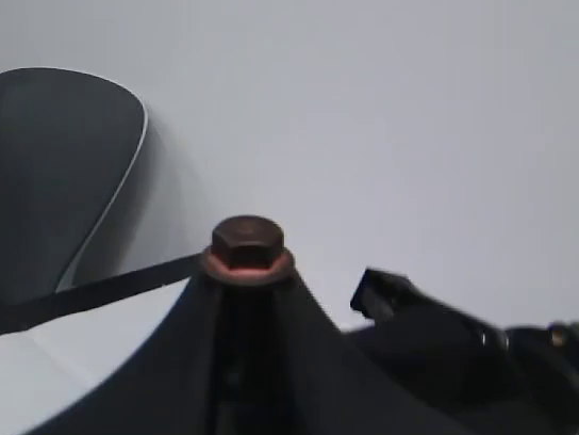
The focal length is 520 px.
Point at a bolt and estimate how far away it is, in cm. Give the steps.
Pixel: (246, 241)
Edges: (212, 242), (283, 242)
Apparent size = 283 − 212 = 71 px
True size ≈ 1.5 cm
Depth = focal length × true size ÷ apparent size = 520 × 1.5 ÷ 71 = 11.0 cm
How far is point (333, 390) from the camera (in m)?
0.070
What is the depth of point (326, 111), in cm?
81.2
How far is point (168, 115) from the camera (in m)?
0.992
